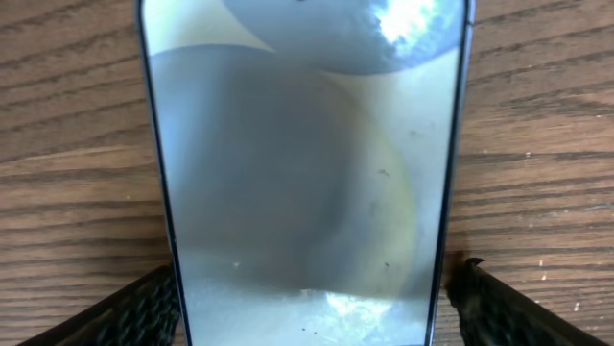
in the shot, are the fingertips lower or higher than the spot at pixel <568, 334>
higher
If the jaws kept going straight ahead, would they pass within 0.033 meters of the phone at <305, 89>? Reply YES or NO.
NO
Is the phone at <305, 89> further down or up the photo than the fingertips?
up
